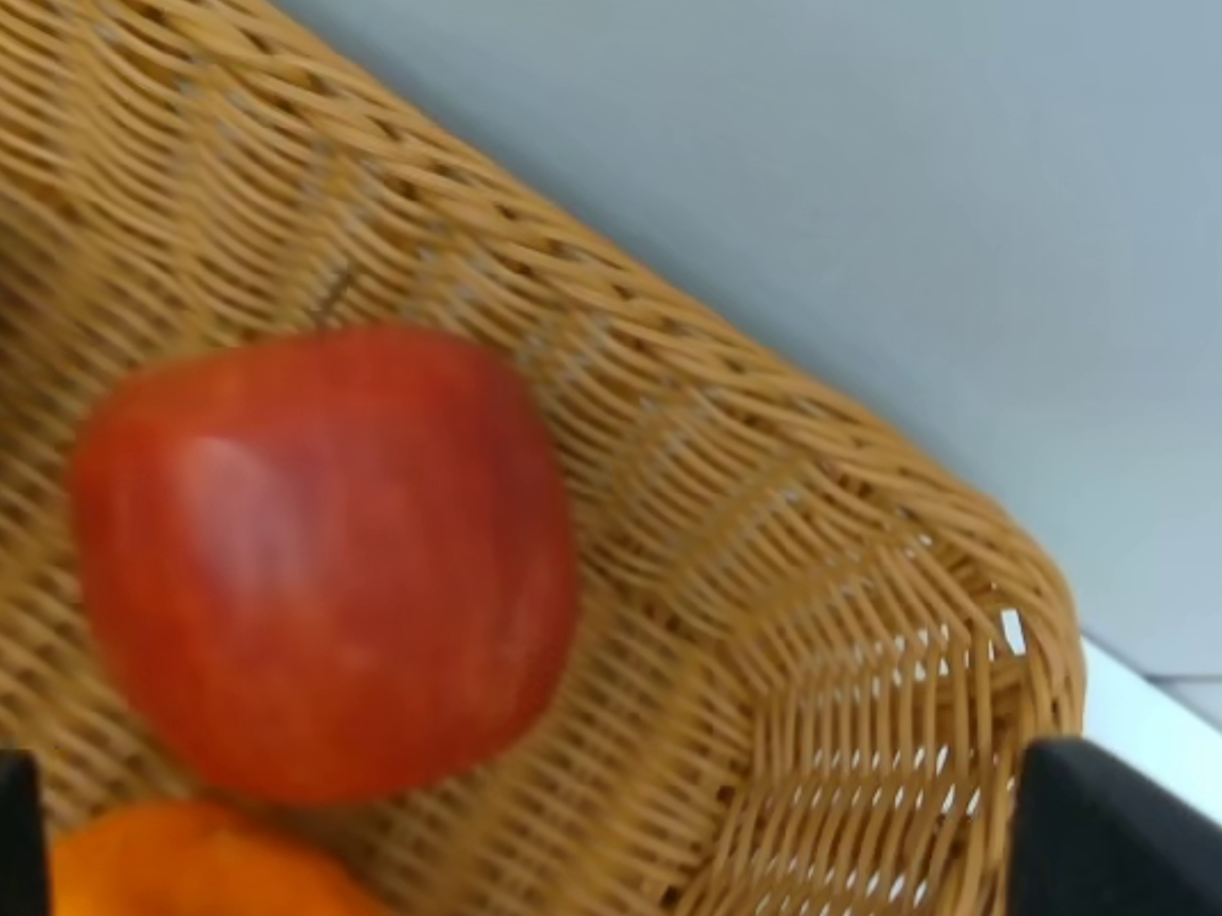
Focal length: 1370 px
Can the hand, opened 4 cm, get around the apple? Yes or no?
Answer:
no
Estimate the camera's range to the apple. [centimetres] Tell me briefly.
Answer:
The estimated depth of the apple from the camera is 19 cm.
